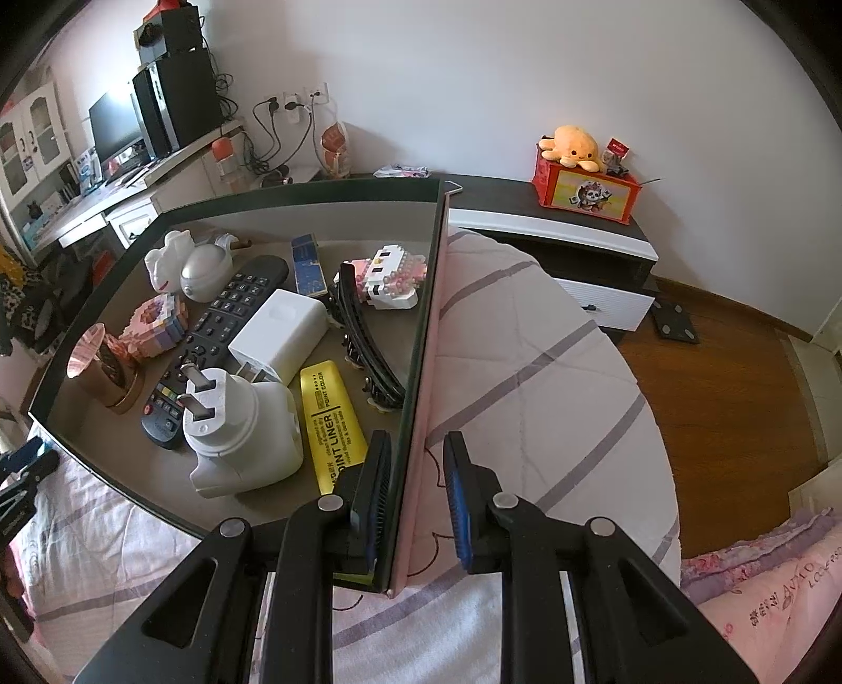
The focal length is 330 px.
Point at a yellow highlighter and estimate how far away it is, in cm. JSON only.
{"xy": [337, 442], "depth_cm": 13.5}
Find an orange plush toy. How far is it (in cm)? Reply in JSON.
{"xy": [571, 146], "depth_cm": 69.9}
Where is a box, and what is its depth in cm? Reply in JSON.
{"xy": [580, 191], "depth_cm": 79.1}
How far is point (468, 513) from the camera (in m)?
0.072
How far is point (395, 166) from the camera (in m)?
1.014
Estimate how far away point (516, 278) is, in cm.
21.2
